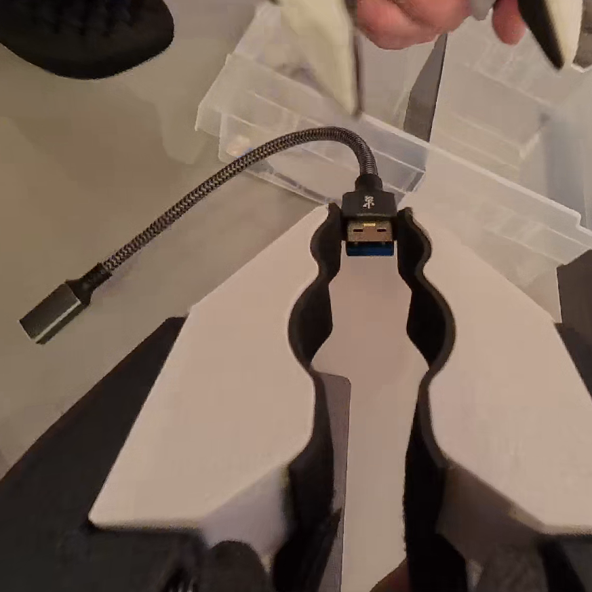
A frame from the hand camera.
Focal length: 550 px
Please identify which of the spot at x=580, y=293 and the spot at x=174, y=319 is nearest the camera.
spot at x=174, y=319
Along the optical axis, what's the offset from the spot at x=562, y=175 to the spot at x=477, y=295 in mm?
-340
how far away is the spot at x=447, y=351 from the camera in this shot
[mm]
86
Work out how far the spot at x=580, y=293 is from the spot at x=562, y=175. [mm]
105
